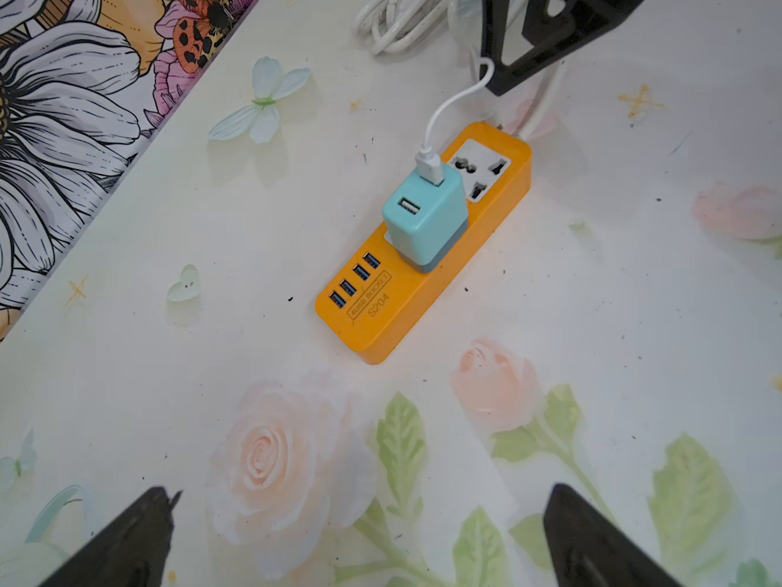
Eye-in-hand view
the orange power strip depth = 233 mm.
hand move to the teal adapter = Right: 30 mm, up: 30 mm and forward: 125 mm.
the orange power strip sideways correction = Right: 9 mm.
